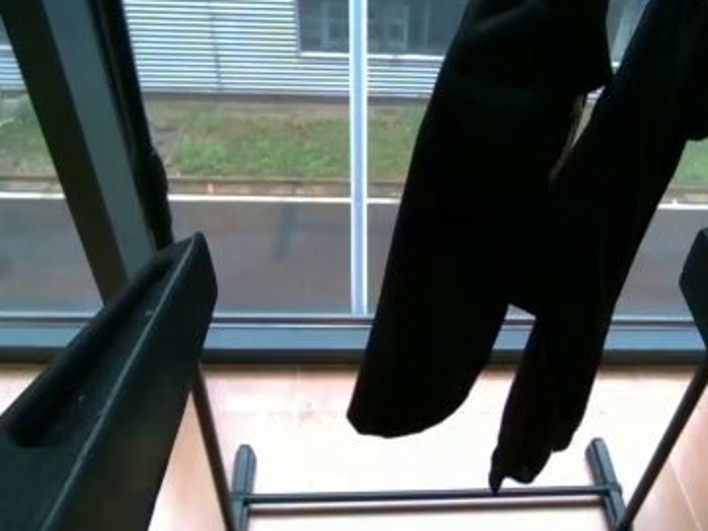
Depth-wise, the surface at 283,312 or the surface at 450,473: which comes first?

the surface at 450,473

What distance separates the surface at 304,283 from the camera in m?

1.5 metres

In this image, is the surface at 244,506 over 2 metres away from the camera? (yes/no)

no

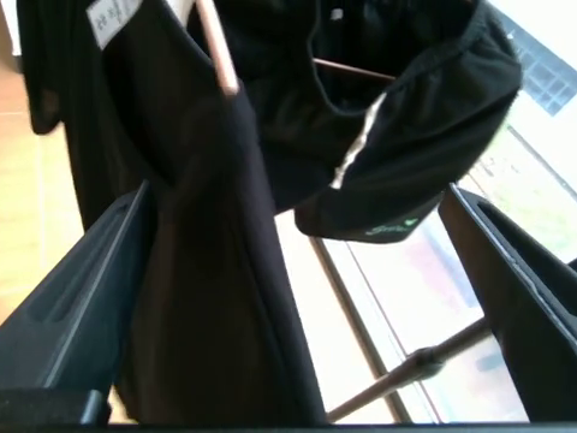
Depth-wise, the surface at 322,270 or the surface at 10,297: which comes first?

the surface at 10,297

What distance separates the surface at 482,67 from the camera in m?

0.4 metres

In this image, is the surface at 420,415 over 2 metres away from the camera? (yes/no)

no

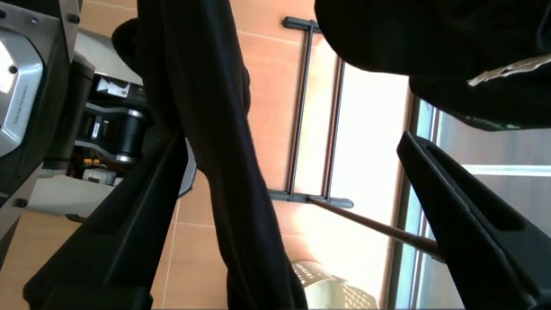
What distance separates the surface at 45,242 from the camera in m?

1.1 metres

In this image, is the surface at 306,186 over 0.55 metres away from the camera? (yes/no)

yes

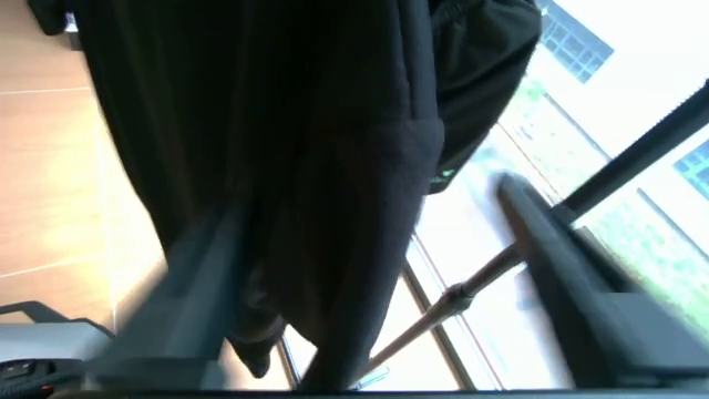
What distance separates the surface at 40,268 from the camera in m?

1.1 metres

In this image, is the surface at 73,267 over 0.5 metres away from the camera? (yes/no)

yes

